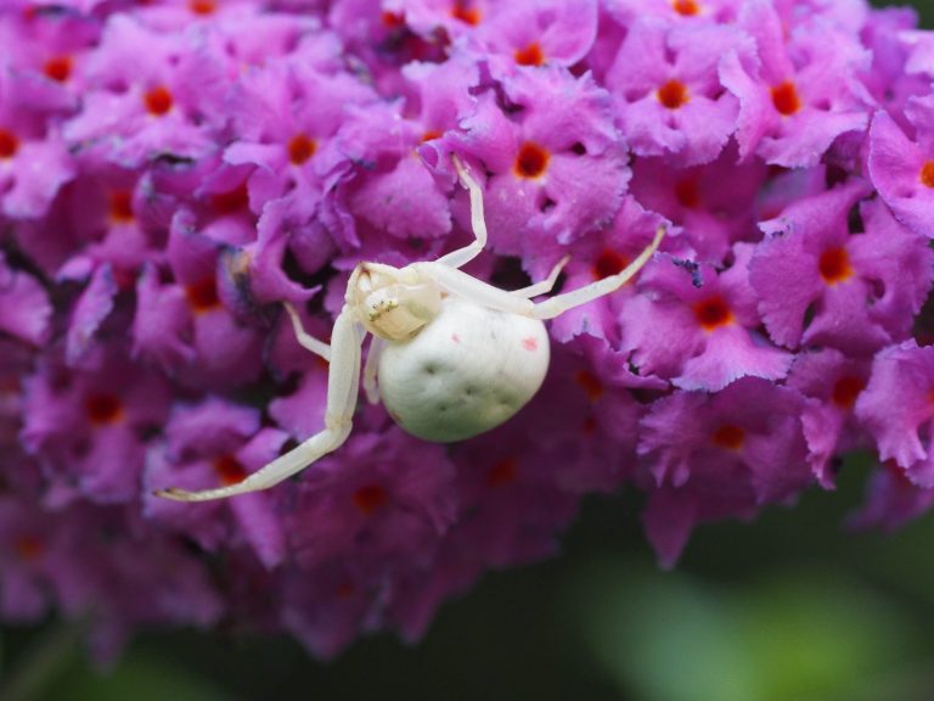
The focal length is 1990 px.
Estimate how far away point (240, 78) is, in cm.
10.0
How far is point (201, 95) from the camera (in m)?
0.101
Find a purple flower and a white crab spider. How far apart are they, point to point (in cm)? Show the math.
Purple flower: pixel (546, 157), depth: about 9.6 cm
White crab spider: pixel (431, 349), depth: about 9.1 cm
Difference in the image plane: about 1.1 cm
Depth difference = 9.6 - 9.1 = 0.5 cm
Total distance = sqrt(difference in the image plane^2 + depth difference^2) = sqrt(1.1^2 + 0.5^2) = 1.2 cm
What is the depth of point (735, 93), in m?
0.094
